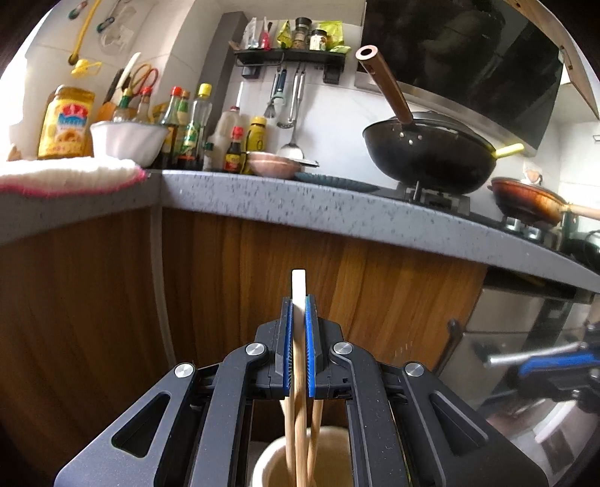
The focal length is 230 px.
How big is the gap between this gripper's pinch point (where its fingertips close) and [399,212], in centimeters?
15.0

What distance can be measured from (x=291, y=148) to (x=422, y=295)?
670 millimetres

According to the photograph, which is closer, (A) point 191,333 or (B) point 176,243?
(B) point 176,243

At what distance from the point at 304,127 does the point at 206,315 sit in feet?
2.285

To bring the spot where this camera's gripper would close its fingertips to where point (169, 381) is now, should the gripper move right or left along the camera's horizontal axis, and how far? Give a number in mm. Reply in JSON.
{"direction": "left", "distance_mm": 43}

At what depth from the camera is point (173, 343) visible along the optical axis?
340 millimetres

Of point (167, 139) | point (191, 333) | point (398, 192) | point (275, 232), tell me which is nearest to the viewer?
point (275, 232)

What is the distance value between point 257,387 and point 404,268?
24.0 centimetres

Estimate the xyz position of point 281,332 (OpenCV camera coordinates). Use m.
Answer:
(-0.008, 0.035, 0.090)

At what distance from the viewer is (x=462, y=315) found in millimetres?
265

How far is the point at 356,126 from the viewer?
727mm

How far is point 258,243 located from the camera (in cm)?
27.2

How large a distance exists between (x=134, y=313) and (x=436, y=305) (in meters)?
0.418

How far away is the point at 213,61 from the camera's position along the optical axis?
61.6 cm

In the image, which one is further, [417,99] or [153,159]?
[417,99]

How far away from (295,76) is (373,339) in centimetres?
81.9

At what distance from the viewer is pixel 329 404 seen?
327mm

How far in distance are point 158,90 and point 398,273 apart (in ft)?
2.513

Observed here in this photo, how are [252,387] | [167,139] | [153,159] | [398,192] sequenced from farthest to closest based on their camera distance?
1. [398,192]
2. [167,139]
3. [153,159]
4. [252,387]

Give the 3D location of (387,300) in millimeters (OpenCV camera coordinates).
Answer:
(109, 67, 272)

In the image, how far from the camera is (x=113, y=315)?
21.1 centimetres

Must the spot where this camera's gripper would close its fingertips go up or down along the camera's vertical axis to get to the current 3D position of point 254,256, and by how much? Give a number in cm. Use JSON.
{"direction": "up", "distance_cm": 2.4}

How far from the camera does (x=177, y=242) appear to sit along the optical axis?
286 mm

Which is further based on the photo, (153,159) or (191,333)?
(153,159)

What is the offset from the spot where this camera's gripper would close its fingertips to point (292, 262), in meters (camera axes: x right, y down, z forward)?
(-0.009, -0.018, 0.143)

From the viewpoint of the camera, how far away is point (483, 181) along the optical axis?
1.324 feet

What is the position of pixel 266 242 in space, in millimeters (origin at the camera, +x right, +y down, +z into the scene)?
(-40, -6, 271)
